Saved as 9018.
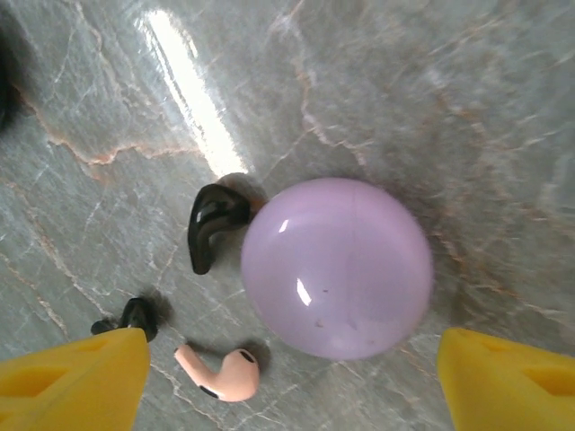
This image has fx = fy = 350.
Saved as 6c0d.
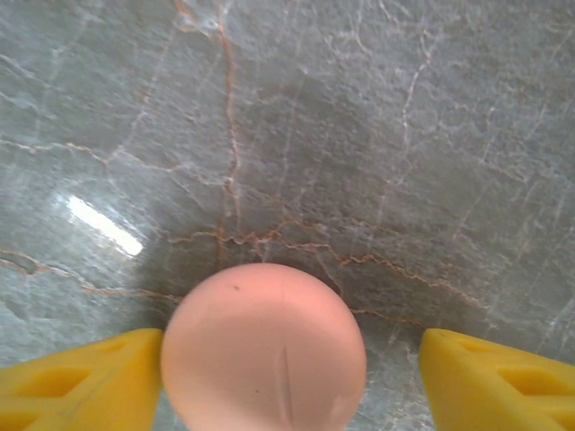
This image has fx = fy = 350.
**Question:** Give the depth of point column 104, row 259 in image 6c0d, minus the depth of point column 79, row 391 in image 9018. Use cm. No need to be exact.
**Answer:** 3

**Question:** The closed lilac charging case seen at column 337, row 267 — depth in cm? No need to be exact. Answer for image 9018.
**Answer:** 8

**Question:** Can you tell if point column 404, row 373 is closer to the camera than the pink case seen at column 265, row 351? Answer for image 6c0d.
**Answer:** No.

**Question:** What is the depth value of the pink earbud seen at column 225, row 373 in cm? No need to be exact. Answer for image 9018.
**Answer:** 12

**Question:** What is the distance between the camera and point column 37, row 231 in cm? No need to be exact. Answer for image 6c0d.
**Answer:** 9

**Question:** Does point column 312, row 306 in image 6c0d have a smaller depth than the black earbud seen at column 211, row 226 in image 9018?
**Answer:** Yes.

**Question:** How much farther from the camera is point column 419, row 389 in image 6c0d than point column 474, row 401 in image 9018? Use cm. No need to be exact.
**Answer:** 2

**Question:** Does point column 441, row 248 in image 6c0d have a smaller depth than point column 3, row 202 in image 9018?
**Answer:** Yes.

